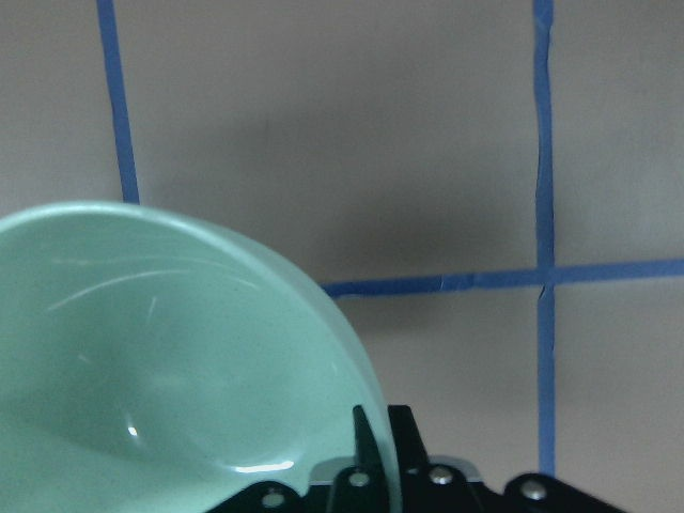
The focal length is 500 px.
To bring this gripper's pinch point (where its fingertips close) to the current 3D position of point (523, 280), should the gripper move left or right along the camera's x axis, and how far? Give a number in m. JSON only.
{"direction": "right", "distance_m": 0.091}

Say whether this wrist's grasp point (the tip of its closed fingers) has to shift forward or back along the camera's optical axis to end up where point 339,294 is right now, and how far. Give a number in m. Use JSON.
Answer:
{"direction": "forward", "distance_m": 0.134}

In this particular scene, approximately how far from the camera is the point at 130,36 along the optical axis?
0.287m

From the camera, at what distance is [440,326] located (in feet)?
0.969

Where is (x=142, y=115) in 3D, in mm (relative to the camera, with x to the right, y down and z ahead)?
(-119, -84, 292)

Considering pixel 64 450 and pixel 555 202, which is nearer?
pixel 64 450

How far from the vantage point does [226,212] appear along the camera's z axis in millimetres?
296

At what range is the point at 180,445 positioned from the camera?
18.2cm

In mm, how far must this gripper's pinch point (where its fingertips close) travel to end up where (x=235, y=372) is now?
57

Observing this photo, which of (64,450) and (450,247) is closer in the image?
(64,450)

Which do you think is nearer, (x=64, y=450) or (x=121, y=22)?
(x=64, y=450)

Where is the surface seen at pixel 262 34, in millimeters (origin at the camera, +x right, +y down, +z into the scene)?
(-47, -126, 280)

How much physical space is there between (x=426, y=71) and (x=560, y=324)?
6.53 inches

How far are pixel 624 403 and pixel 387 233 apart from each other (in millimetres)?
175

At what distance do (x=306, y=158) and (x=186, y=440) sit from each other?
16.8 centimetres

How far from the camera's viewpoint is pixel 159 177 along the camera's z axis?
0.970 feet

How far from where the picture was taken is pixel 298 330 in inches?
6.72

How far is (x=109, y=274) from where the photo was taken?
166mm

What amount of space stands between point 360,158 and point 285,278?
13.8 centimetres

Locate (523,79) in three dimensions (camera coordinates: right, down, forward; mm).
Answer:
(99, -100, 276)

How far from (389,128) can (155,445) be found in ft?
0.654

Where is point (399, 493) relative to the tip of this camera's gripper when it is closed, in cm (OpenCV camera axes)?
(0.0, -0.4, -4.7)

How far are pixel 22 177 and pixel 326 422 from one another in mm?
254

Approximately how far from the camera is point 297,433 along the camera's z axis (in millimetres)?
175

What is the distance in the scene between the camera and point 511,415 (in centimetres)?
30.0
